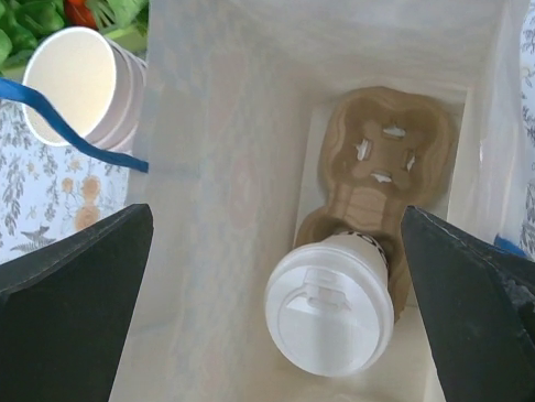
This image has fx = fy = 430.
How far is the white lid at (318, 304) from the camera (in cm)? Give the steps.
Actual size ≈ 8.5 cm
Edges: (275, 269), (379, 355)
Size in pixels = √((379 − 275)² + (355 − 269)²) = 135 px
Distance from the camera = focal length × actual size / size in pixels = 430 × 8.5 / 135 = 27.1 cm
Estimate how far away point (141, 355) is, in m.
0.199
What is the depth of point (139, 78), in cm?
32.6
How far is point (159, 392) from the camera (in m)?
0.214
